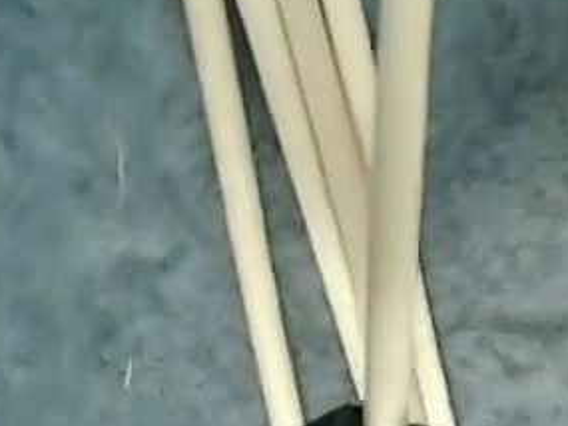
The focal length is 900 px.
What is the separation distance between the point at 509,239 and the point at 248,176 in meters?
0.04

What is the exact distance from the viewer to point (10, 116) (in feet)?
0.49

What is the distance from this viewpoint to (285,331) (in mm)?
152

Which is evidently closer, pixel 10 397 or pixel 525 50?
pixel 525 50

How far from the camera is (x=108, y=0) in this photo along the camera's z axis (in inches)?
5.55

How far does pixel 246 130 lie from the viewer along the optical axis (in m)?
0.14

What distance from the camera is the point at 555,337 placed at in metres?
0.15

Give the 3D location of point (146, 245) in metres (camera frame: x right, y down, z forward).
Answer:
(-0.022, 0.005, 0.151)

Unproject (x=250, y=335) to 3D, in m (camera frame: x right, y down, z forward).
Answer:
(-0.006, 0.020, 0.152)

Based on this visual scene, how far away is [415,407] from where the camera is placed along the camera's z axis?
0.15 meters

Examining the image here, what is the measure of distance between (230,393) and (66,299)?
3.1 cm

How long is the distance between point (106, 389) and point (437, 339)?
5.7cm

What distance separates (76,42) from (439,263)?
64 millimetres

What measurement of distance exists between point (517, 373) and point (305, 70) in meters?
0.06

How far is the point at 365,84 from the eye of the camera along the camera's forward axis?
5.41 inches

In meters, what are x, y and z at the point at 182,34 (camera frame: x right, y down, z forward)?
(-0.015, -0.026, 0.141)

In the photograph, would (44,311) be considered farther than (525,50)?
Yes

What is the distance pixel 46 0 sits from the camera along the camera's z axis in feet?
0.47

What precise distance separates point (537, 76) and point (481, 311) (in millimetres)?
40

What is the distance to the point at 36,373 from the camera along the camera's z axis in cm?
16.1
